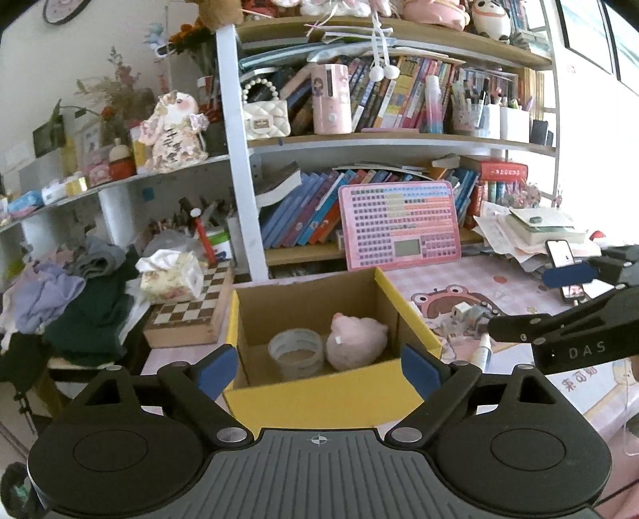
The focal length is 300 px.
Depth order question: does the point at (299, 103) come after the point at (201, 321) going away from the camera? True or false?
true

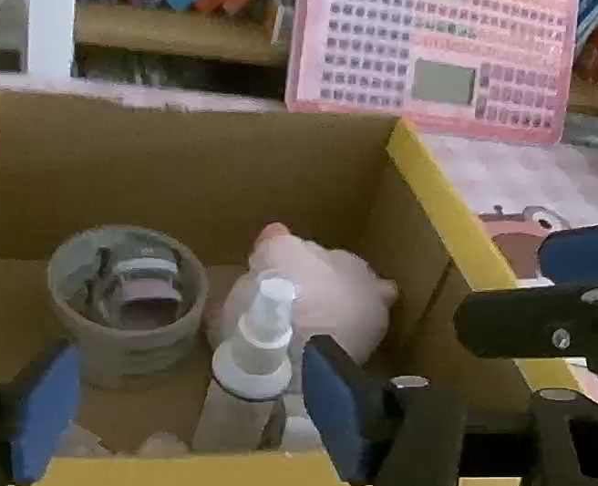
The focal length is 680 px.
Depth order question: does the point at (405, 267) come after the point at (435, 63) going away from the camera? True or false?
false

